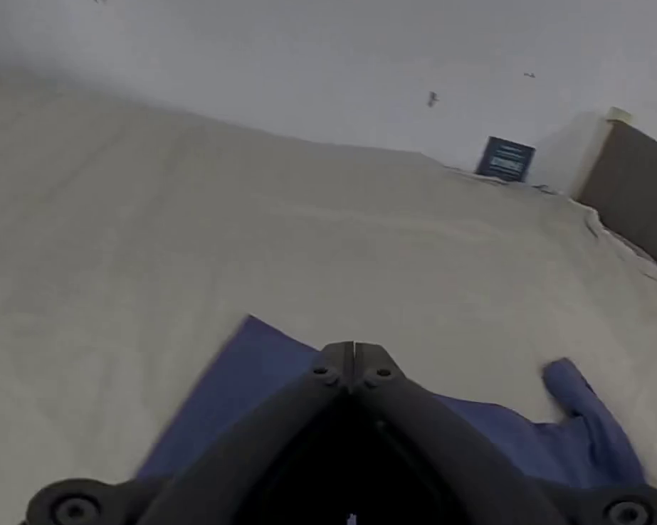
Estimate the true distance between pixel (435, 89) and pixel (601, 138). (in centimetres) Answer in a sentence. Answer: The Euclidean distance from pixel (435, 89) to pixel (601, 138) measures 58 cm.
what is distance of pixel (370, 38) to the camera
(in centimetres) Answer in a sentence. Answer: Seen from the camera, pixel (370, 38) lies at a depth of 92 cm.
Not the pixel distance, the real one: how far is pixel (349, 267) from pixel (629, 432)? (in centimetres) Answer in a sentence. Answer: Pixel (349, 267) and pixel (629, 432) are 50 cm apart.
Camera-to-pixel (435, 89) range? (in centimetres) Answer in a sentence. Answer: Relative to the camera, pixel (435, 89) sits at a depth of 102 cm.
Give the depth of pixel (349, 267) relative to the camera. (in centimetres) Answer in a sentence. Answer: The camera depth at pixel (349, 267) is 62 cm.
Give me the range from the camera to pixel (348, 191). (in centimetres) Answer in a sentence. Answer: The camera is separated from pixel (348, 191) by 82 cm.
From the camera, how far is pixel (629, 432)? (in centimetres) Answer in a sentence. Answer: Pixel (629, 432) is at a depth of 45 cm.
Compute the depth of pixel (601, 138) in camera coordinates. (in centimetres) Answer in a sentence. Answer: The range from the camera to pixel (601, 138) is 105 cm.
